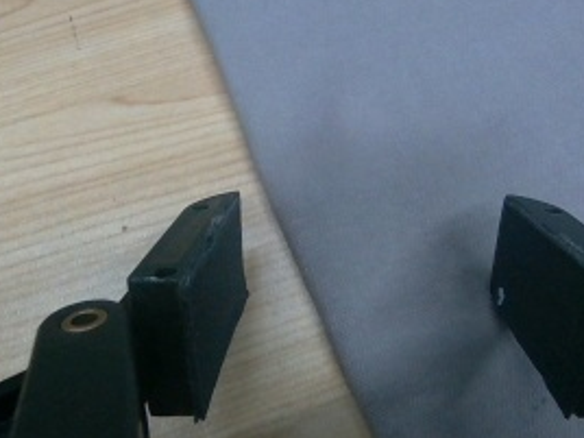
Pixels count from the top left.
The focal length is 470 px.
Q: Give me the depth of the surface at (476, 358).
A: Maybe 9.9 centimetres.
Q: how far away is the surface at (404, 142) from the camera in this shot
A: I'd say 12.5 centimetres.
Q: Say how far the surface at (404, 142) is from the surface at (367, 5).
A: My estimate is 5.3 centimetres.
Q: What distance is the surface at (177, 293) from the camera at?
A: I'd say 6.8 centimetres.
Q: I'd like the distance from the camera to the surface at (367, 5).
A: I'd estimate 14.8 centimetres.
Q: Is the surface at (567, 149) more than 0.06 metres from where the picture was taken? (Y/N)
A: Y
